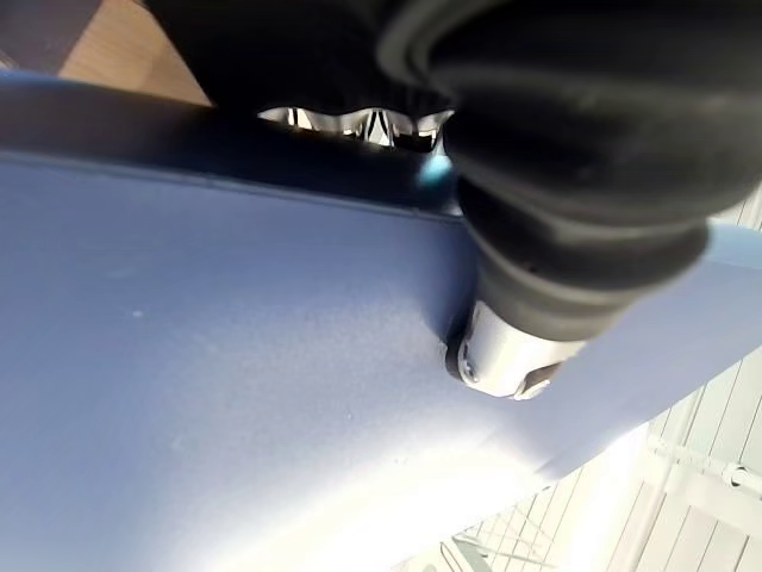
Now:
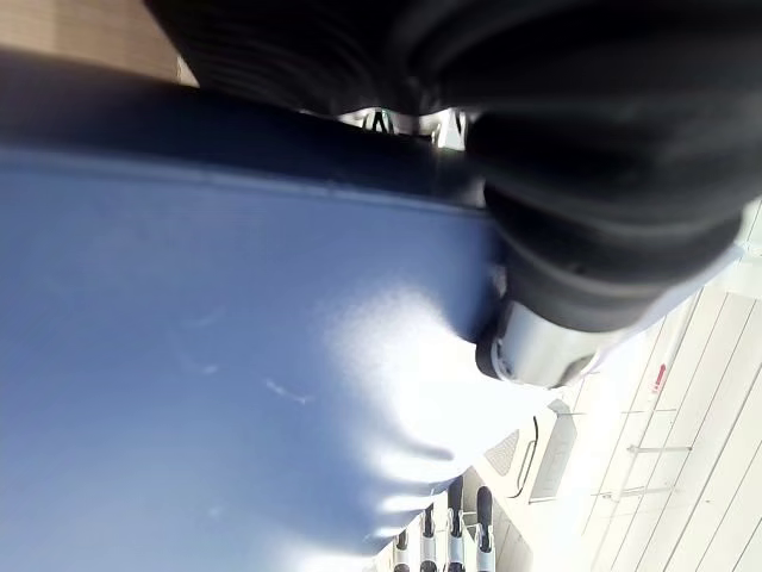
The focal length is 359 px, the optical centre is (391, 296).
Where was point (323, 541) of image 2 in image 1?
out of view
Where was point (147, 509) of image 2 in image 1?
out of view
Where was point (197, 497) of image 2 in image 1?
out of view
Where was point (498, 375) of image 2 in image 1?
on the gripper
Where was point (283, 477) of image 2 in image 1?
out of view
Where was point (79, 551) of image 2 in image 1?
out of view
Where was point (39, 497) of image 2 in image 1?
out of view
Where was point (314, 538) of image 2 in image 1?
out of view
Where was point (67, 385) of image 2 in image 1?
out of view
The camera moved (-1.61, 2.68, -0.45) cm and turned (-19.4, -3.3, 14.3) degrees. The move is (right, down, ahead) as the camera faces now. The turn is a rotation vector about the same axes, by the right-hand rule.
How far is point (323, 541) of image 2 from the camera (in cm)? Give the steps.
Match in image 1: out of view, so can't triangulate
Depth ≈ 17.6 cm
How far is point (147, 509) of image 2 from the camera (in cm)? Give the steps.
Match in image 1: out of view, so can't triangulate
Depth ≈ 10.1 cm
